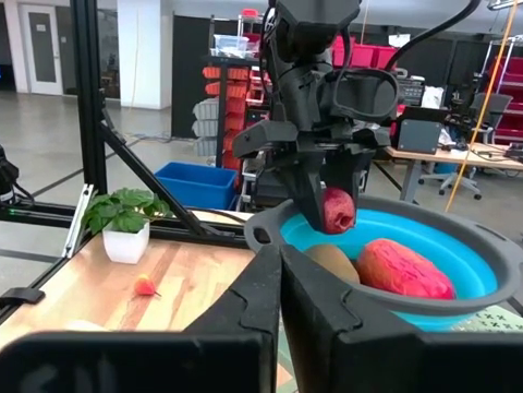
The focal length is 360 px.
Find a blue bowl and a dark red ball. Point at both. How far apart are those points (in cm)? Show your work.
Blue bowl: pixel (482, 268), depth ≈ 31.1 cm
Dark red ball: pixel (338, 211), depth ≈ 33.4 cm
Gap in the image plane ≈ 13.2 cm
Depth gap = 33.4 − 31.1 = 2.3 cm
Distance = √(gap in the image plane² + depth gap²) = √(13.2² + 2.3²) = 13.4 cm
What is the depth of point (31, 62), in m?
5.293
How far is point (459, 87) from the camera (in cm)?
370.6
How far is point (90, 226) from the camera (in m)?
0.615
